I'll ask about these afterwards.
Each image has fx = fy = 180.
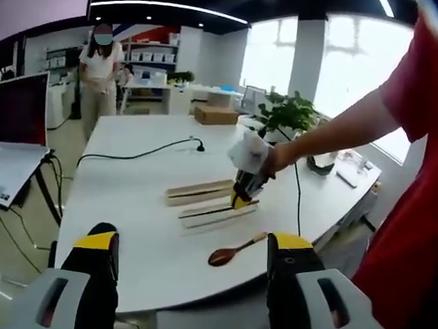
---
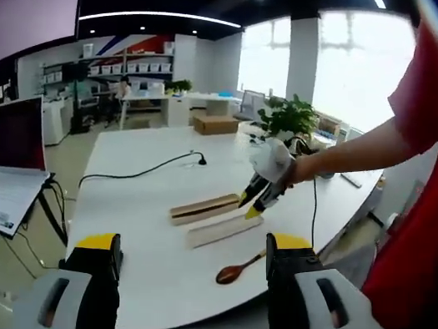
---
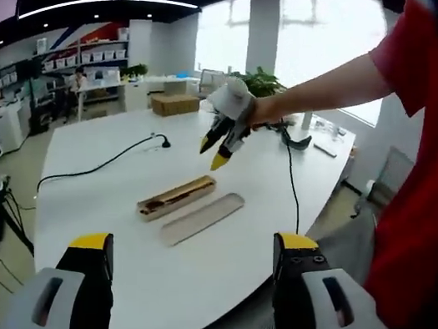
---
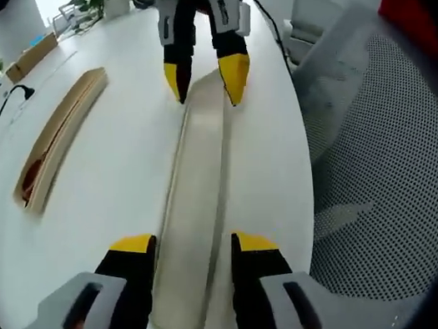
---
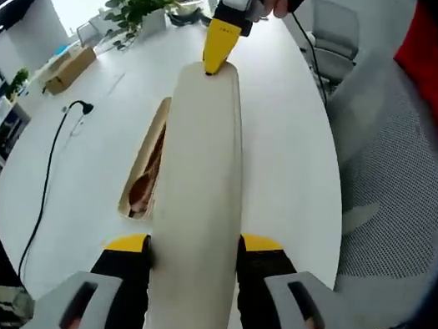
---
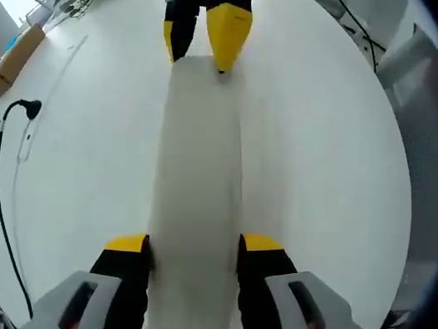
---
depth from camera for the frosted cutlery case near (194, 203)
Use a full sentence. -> The distance from the camera to the frosted cutlery case near (194, 203) is 0.3 ft.
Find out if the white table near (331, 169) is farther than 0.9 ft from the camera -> No
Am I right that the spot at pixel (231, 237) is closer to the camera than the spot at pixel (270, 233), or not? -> Yes
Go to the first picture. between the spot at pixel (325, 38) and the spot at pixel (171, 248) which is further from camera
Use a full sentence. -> Depth comparison of the spot at pixel (325, 38) and the spot at pixel (171, 248): the farther is the spot at pixel (325, 38).
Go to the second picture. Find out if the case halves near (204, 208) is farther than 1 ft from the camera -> Yes
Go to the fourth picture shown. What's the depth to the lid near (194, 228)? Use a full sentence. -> The scene depth at the lid near (194, 228) is 0.4 ft.
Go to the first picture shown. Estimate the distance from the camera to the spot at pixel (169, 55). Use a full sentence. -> Looking through the camera, the spot at pixel (169, 55) is about 15.0 ft away.
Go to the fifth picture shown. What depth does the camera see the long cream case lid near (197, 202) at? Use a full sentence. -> The long cream case lid near (197, 202) sits 0.3 ft from the camera.
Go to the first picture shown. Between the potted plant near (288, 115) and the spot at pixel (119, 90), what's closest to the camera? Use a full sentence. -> Out of the potted plant near (288, 115) and the spot at pixel (119, 90), closest to the camera is the potted plant near (288, 115).
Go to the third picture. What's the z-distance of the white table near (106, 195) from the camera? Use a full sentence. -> The distance from the camera to the white table near (106, 195) is 1.4 ft.
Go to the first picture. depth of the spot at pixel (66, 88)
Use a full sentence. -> Along the camera's viewing axis, the spot at pixel (66, 88) is 8.3 ft out.
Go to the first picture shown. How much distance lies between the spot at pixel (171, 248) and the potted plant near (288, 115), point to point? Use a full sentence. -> Going straight from the spot at pixel (171, 248) to the potted plant near (288, 115) covers 3.4 ft.
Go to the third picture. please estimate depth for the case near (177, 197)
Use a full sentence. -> The case near (177, 197) lies at roughly 1.5 ft from the camera.
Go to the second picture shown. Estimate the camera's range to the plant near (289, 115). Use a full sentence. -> The distance between the camera and the plant near (289, 115) comes out to 3.5 ft.
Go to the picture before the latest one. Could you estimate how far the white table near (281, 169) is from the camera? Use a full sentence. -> From where the picture was taken, the white table near (281, 169) is about 0.8 ft away.
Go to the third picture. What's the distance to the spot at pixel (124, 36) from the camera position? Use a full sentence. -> The distance between the camera and the spot at pixel (124, 36) comes out to 12.6 ft.
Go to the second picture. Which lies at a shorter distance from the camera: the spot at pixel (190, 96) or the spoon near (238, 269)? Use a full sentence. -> Between the spoon near (238, 269) and the spot at pixel (190, 96), the nearer to the camera turns out to be the spoon near (238, 269).
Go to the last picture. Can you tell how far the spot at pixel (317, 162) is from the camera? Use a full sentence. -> The spot at pixel (317, 162) appears at a camera distance of 0.5 ft.
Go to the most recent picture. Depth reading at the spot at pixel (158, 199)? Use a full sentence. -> The distance between the lens and the spot at pixel (158, 199) is 0.3 ft.
